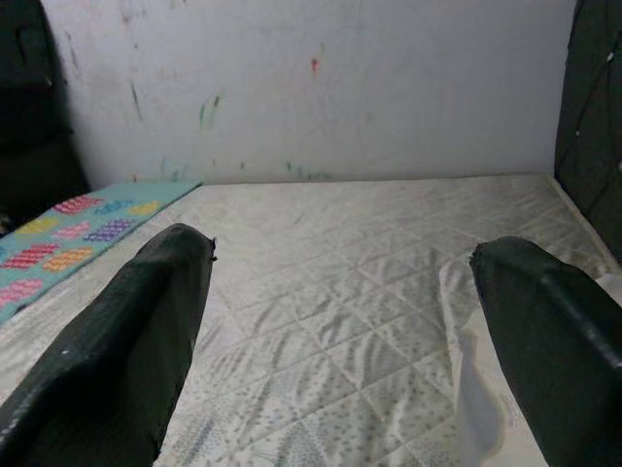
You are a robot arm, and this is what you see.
[request] How far away does the surface at <541, 383> sit from the point where this was shot? Use cm.
[reply] 7.6 centimetres
[request] how far away is the surface at <542, 203> from the camera in this shot
Use cm.
[reply] 101.0 centimetres
[request] Can you tell how far the surface at <17, 280> is from the camera? Use cm.
[reply] 106.5 centimetres
[request] Between the surface at <541, 383> and the surface at <326, 36>, what's the distance? Use cm.
[reply] 130.5 centimetres
